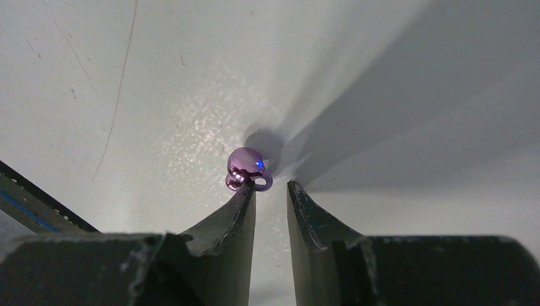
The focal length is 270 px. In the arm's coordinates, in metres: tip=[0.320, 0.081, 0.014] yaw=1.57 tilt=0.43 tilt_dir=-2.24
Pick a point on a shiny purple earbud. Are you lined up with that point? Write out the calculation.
Shiny purple earbud: pixel (246, 169)
Going straight down, the gripper lands at: (271, 184)
Gap right in the picture: about -0.011 m
Gap up in the picture: about 0.014 m
Picture right, in the arm's axes = (cos(yaw), sin(yaw)) = (cos(1.57), sin(1.57)) = (0.001, 1.000)
Picture up, in the arm's axes = (-sin(yaw), cos(yaw)) = (-1.000, 0.001)
Move = gap right * picture right + gap up * picture up = -0.011 * (0.001, 1.000) + 0.014 * (-1.000, 0.001) = (-0.014, -0.011) m
Goal = tip + move = (0.320, 0.081) + (-0.014, -0.011) = (0.306, 0.070) m
Length of the move = sqrt((-0.014)^2 + (-0.011)^2) = 0.018 m
Lined up (within 0.02 m)? 0.018 < 0.02, so yes
